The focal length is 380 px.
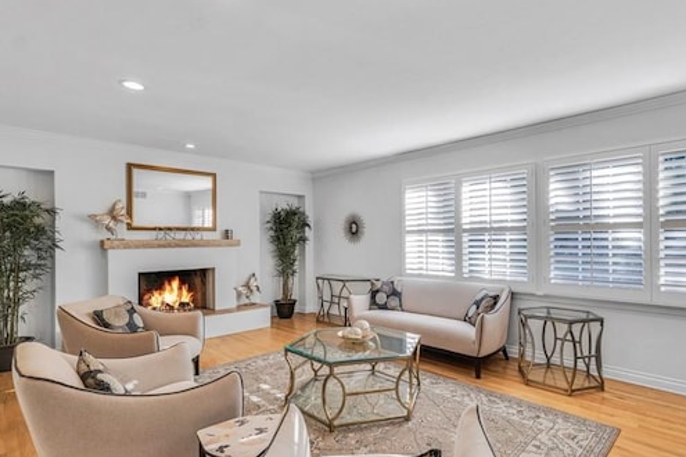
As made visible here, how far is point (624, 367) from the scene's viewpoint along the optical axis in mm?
3326

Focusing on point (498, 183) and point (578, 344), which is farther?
point (498, 183)

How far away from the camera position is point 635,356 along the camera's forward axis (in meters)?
3.27

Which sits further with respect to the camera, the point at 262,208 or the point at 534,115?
the point at 262,208

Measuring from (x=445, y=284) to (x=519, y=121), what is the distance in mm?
2041

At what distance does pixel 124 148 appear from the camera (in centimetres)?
507

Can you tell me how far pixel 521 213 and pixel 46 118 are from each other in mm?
4982

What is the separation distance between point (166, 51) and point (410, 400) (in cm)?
300

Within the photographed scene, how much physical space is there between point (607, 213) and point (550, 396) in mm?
1788

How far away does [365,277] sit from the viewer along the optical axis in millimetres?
6078

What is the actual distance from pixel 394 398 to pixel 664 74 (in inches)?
130

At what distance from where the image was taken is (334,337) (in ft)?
11.4

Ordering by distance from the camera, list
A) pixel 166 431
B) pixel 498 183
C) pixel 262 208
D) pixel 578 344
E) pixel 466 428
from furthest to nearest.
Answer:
pixel 262 208 > pixel 498 183 > pixel 578 344 > pixel 166 431 > pixel 466 428

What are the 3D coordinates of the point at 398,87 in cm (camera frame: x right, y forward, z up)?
(46, 303, 112)

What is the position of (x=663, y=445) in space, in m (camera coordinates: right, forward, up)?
(2.09, 2.26, -1.42)

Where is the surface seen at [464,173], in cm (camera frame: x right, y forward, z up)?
(155, 467, 69)

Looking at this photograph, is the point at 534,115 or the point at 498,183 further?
the point at 498,183

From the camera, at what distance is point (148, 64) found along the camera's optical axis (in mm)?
2751

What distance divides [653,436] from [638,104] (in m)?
2.74

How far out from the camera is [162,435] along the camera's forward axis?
1.86 metres

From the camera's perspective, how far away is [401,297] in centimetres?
492

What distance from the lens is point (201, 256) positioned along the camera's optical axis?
18.3 feet

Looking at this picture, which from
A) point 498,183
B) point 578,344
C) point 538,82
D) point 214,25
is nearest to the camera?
point 214,25
